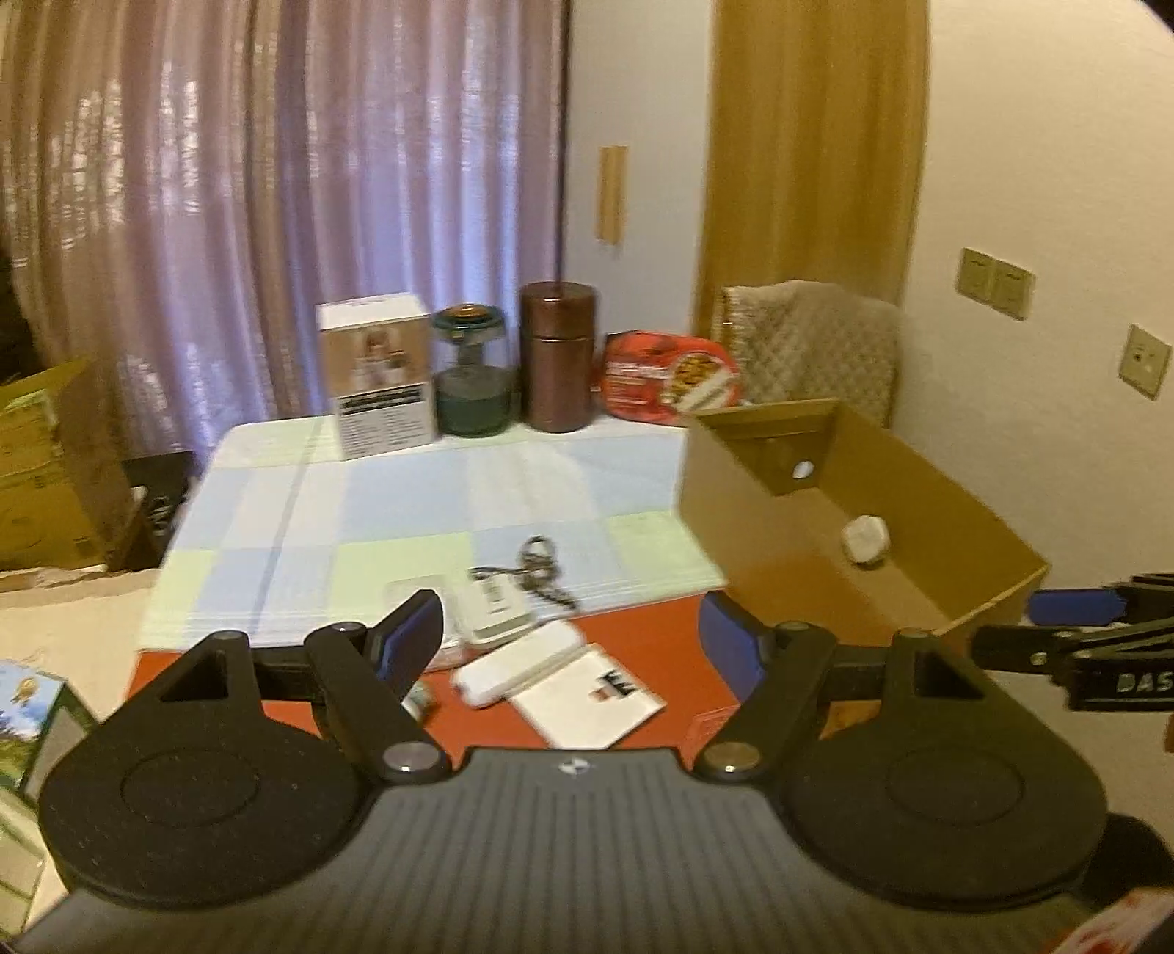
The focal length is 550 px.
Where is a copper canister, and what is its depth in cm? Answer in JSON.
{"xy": [556, 310], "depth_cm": 68.0}
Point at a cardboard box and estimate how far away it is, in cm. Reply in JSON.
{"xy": [376, 356], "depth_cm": 62.4}
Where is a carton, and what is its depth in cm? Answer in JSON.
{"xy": [813, 478], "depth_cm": 64.8}
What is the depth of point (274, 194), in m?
1.150
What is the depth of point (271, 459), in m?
0.662
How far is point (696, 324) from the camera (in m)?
0.863
